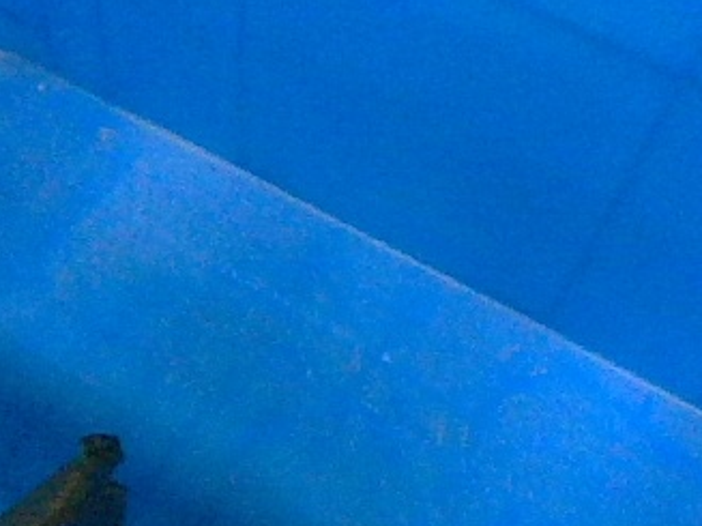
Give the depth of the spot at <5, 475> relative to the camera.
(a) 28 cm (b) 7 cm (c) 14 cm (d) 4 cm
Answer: a
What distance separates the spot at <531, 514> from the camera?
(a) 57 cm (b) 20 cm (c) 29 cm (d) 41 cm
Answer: c
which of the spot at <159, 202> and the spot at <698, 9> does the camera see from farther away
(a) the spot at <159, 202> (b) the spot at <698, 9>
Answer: a
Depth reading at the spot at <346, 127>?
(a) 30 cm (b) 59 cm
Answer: a
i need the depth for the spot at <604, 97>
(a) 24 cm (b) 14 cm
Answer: a
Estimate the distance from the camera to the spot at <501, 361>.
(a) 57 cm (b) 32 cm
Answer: b
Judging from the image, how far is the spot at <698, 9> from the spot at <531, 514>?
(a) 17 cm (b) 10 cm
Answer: a
